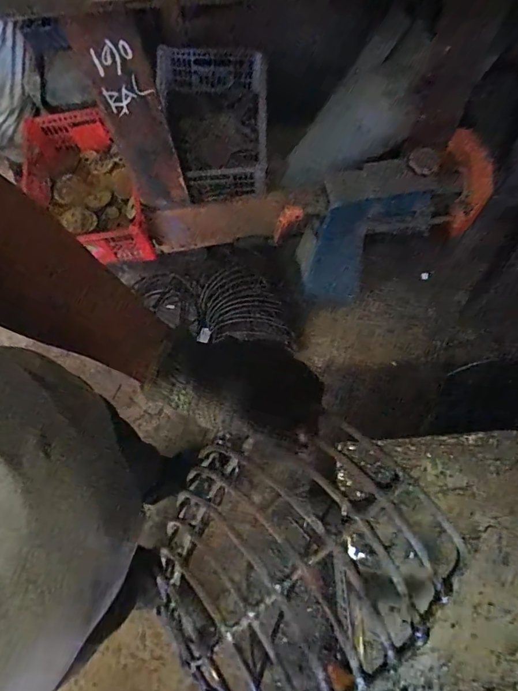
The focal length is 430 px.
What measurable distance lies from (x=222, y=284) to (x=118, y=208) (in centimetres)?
38.3

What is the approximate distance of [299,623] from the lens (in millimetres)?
251

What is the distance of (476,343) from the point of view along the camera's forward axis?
123.1cm

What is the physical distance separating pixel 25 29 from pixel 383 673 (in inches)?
58.59

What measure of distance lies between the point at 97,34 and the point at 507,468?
87.7 cm

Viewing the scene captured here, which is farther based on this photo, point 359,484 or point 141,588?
point 141,588

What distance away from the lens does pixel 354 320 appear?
130.2cm

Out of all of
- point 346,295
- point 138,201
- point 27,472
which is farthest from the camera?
point 346,295

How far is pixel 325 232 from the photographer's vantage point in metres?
1.071

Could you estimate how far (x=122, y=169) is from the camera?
4.189 feet

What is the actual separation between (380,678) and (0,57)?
154.8 centimetres

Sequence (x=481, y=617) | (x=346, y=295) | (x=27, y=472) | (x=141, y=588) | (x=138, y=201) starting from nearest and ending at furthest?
1. (x=27, y=472)
2. (x=481, y=617)
3. (x=141, y=588)
4. (x=138, y=201)
5. (x=346, y=295)

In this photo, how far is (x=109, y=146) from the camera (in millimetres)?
1269

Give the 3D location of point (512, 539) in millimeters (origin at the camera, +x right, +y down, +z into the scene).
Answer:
(161, 124, 274)

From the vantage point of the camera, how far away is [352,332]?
1.302 metres

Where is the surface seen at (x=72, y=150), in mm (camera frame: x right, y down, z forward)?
(-562, -590, 1300)

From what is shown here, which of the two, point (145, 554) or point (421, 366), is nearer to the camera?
point (145, 554)

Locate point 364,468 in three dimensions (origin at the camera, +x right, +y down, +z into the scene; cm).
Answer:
(7.0, 8.2, 28.5)

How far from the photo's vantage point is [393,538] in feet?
0.901

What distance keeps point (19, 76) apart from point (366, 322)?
1211 mm

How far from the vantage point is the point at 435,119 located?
0.879 m

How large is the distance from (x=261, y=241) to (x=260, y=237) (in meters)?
0.013

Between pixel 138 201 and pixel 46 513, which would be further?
pixel 138 201
